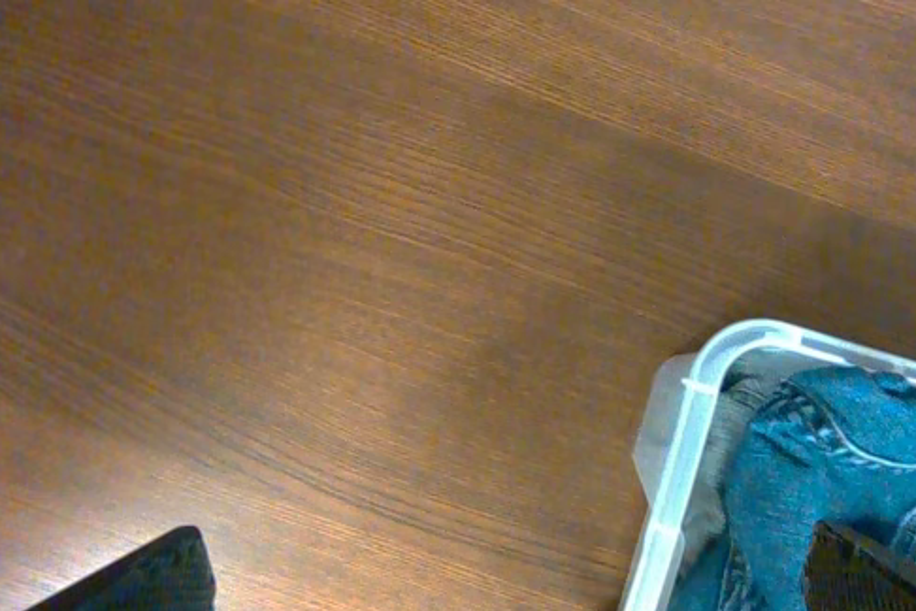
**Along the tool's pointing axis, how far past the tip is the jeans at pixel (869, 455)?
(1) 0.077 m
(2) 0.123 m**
(2)

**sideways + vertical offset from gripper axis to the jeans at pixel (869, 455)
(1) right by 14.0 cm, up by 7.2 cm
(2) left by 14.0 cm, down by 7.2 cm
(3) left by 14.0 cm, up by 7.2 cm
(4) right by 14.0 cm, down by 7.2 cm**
(4)

